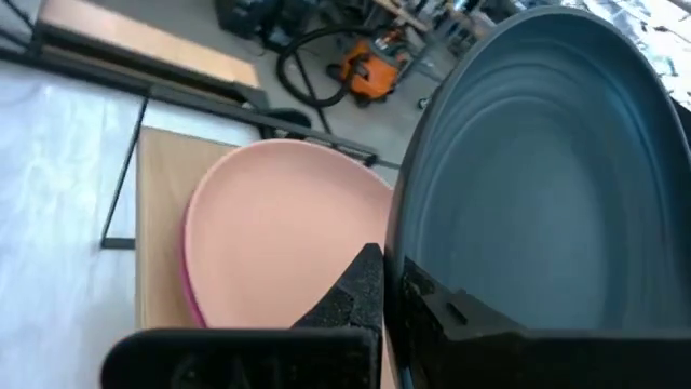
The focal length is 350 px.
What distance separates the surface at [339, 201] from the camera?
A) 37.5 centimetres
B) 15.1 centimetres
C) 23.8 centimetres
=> C) 23.8 centimetres
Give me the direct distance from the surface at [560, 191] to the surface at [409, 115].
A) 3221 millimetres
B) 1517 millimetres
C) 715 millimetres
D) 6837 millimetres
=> A) 3221 millimetres
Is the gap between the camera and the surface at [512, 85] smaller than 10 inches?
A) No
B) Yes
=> B) Yes
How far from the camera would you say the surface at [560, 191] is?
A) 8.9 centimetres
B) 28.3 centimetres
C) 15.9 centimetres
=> C) 15.9 centimetres
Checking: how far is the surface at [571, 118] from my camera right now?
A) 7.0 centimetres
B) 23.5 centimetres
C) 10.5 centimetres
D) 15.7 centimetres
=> D) 15.7 centimetres
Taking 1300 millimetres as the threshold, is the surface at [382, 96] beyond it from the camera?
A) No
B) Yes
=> B) Yes
